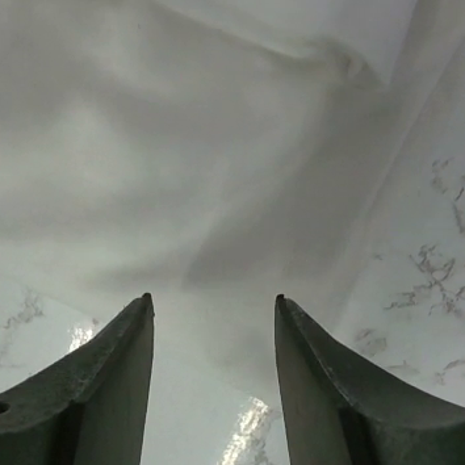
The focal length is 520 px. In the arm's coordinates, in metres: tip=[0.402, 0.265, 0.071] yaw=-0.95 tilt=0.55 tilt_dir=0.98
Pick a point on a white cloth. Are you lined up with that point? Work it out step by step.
White cloth: pixel (112, 146)
Going straight down, the gripper lands at: (240, 252)
Gap right in the image: about -0.046 m
Gap up in the image: about 0.039 m
Image right, in the arm's axes = (cos(yaw), sin(yaw)) = (cos(-0.95), sin(-0.95)) = (0.582, -0.813)
Image up, in the arm's axes = (-sin(yaw), cos(yaw)) = (0.813, 0.582)
Move = gap right * image right + gap up * image up = -0.046 * (0.582, -0.813) + 0.039 * (0.813, 0.582) = (0.005, 0.060) m
Goal = tip + move = (0.402, 0.265) + (0.005, 0.060) = (0.407, 0.325) m
Distance to move = sqrt(0.005^2 + 0.060^2) = 0.060 m
Lined up (within 0.02 m)? 0.060 >= 0.02, so no
